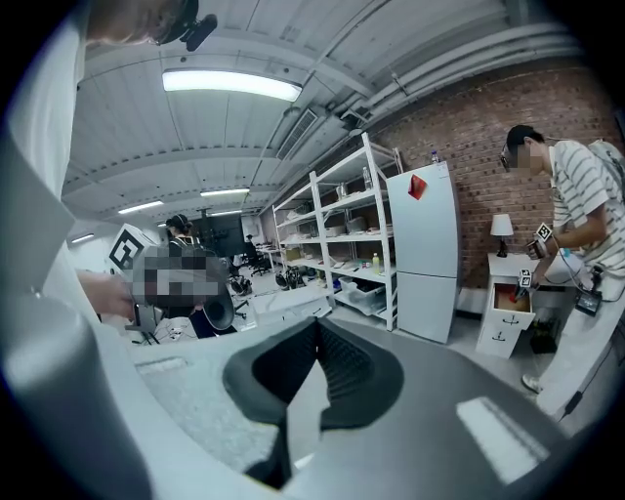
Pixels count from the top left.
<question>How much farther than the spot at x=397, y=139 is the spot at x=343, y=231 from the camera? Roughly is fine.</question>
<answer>0.9 meters</answer>
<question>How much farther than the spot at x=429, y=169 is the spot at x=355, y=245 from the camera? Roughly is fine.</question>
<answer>1.5 meters</answer>
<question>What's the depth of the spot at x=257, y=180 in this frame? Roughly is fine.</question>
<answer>4.0 meters</answer>
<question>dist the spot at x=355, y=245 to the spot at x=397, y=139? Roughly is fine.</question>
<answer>1.7 meters</answer>
